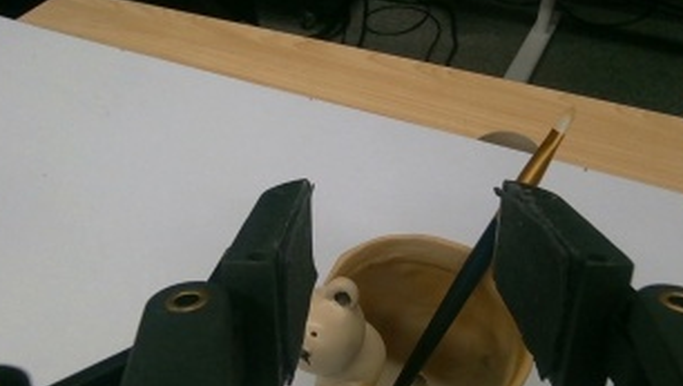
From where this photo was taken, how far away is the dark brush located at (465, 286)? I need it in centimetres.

17.7 centimetres

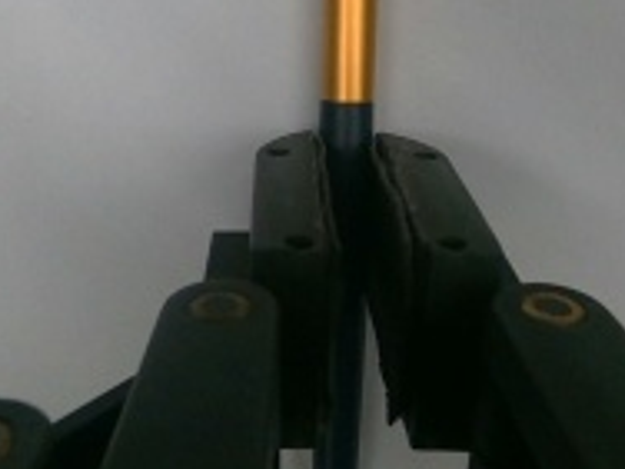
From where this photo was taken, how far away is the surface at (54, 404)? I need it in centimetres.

11.7 centimetres

